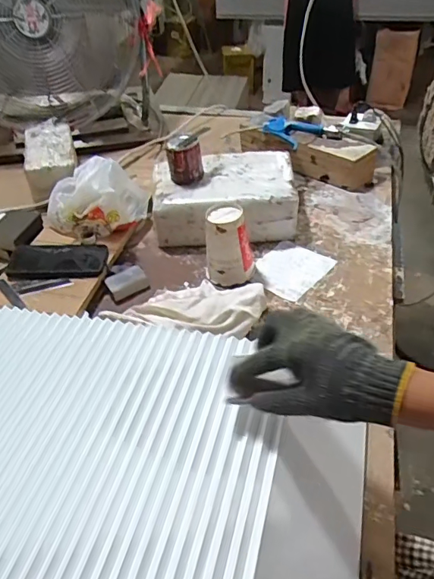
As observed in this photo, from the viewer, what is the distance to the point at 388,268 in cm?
81.2

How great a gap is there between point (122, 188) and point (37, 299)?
0.284 m

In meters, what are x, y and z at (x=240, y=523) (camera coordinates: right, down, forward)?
(0.022, 0.220, 0.451)

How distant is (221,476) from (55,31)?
1.070 metres

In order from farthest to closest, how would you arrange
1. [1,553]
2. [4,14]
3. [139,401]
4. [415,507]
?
1. [415,507]
2. [4,14]
3. [139,401]
4. [1,553]

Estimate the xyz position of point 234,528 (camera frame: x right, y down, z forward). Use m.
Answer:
(0.016, 0.225, 0.451)

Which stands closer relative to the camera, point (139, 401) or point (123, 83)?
point (139, 401)

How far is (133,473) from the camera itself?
0.503 m

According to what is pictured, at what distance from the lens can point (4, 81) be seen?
1178 mm

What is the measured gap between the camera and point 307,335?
1.428 feet

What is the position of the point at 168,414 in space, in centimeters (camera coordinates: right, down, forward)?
(-5.6, 14.2, 54.3)

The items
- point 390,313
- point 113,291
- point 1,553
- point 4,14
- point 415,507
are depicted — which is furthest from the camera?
point 415,507

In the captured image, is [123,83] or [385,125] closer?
[385,125]

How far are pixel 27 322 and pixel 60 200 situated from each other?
0.355m

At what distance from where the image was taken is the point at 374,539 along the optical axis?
1.655ft

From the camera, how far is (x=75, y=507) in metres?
0.493

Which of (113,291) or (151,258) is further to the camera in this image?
(151,258)

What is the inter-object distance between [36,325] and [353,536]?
45.7 centimetres

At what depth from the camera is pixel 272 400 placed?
45.1cm

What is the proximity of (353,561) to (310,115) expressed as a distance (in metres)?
0.947

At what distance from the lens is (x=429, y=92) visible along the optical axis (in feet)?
7.971

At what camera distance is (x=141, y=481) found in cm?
49.7

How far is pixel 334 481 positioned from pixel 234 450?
127 millimetres
